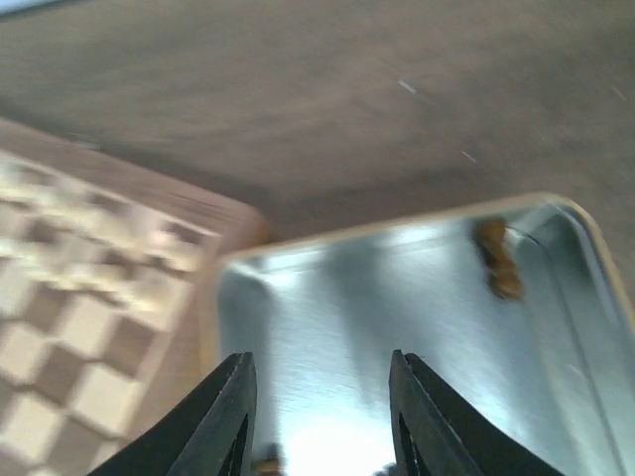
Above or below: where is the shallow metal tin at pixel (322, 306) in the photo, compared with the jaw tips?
The shallow metal tin at pixel (322, 306) appears above the jaw tips in the photo.

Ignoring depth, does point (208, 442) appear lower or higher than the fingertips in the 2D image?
Point (208, 442) is lower in the 2D image.

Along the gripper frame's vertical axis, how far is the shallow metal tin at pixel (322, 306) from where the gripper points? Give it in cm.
The gripper should go 6.3 cm down.

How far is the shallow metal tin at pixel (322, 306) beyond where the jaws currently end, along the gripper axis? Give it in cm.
Something like 12.0 cm.

